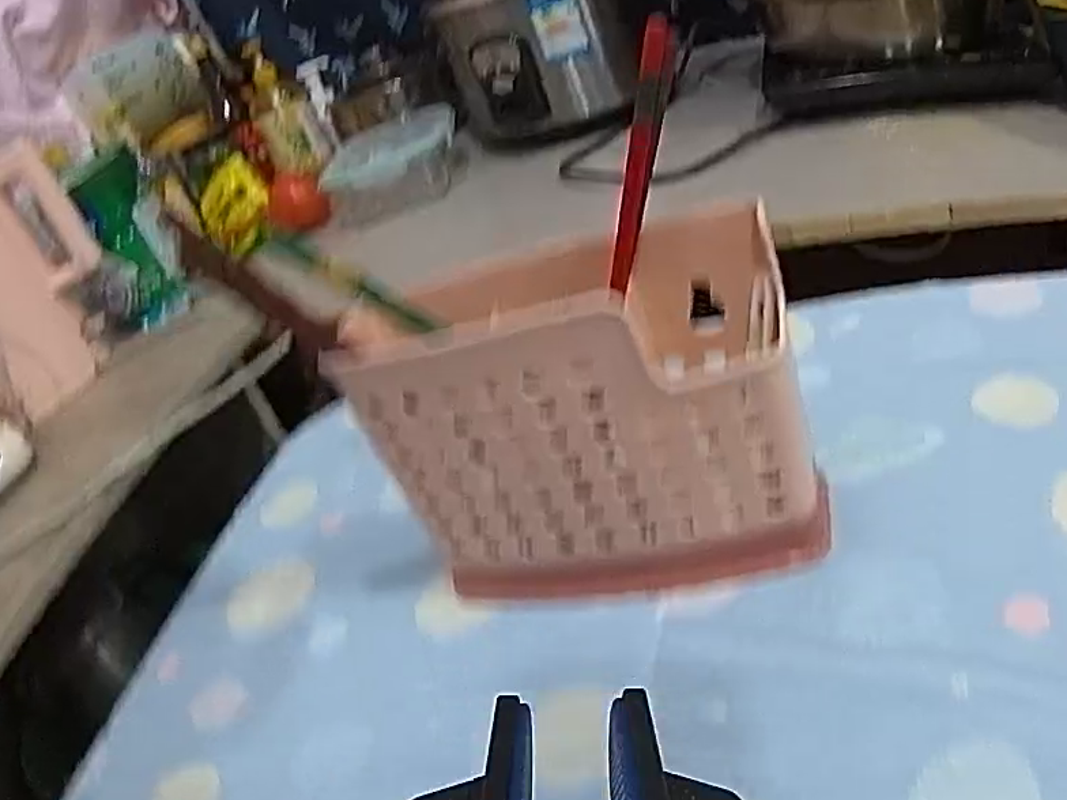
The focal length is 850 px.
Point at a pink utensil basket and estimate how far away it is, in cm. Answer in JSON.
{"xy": [576, 440], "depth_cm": 32.9}
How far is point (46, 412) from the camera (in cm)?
69.7
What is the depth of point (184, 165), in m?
0.95
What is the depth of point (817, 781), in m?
0.28
